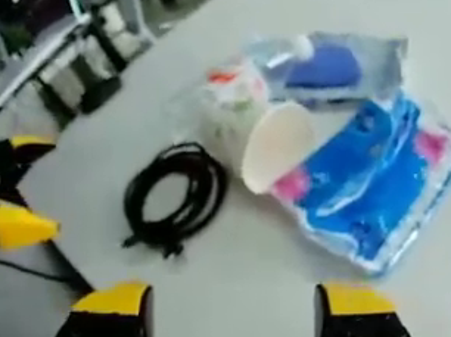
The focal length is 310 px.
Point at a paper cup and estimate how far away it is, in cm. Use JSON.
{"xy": [257, 136], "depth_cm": 22.2}
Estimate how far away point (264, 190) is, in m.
0.238
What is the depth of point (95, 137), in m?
0.470
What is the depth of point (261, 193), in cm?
25.6
